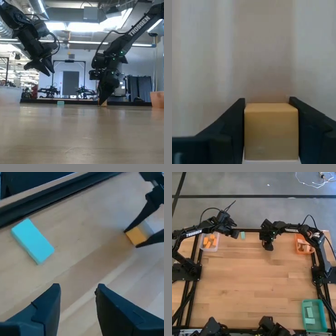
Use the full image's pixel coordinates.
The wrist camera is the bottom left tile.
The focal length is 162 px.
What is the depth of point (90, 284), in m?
0.259
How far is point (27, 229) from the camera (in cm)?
22.4
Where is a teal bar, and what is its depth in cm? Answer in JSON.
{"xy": [33, 241], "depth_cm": 22.5}
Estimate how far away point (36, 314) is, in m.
0.064
